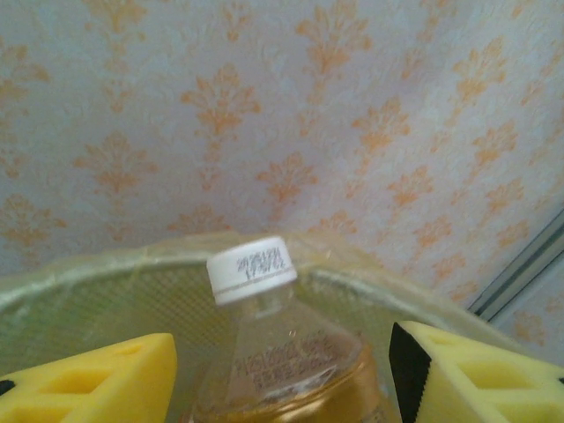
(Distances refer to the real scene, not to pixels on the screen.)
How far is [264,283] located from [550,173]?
45.8 centimetres

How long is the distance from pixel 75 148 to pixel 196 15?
0.128 m

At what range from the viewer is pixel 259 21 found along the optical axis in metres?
0.228

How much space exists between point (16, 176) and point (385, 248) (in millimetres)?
376

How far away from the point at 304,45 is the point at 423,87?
0.116 meters

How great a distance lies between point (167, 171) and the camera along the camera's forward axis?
28.2 cm

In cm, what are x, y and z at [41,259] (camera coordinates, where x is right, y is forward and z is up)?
(-21.0, 30.5, -4.2)

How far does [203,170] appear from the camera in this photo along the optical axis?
11.42 inches

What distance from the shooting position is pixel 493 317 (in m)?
0.570

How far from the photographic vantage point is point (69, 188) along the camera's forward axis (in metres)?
0.269

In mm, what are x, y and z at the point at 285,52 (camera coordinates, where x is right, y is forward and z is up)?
(6, 245, 114)

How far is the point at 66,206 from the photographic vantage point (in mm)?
279

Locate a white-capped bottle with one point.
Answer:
(282,353)

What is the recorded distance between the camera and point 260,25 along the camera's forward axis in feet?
0.753

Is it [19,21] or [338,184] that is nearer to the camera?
[19,21]

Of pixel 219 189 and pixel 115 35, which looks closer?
pixel 115 35

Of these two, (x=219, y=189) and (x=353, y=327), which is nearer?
(x=353, y=327)

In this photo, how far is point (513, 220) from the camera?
461mm
